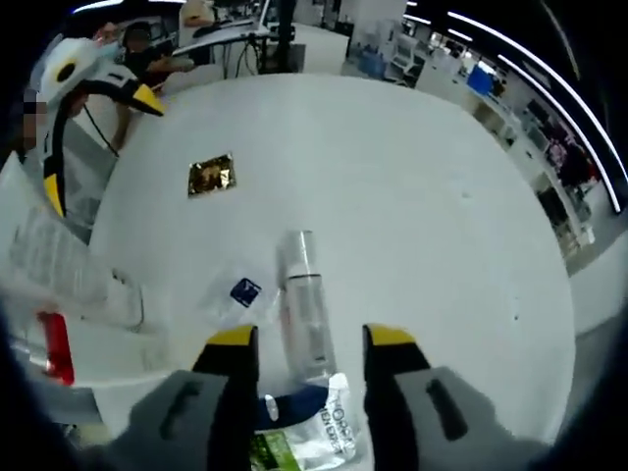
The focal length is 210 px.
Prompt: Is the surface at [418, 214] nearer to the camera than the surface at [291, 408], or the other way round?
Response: surface at [291, 408]

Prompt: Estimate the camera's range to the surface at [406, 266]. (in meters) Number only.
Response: 0.203

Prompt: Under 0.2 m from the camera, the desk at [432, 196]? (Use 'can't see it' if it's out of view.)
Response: no

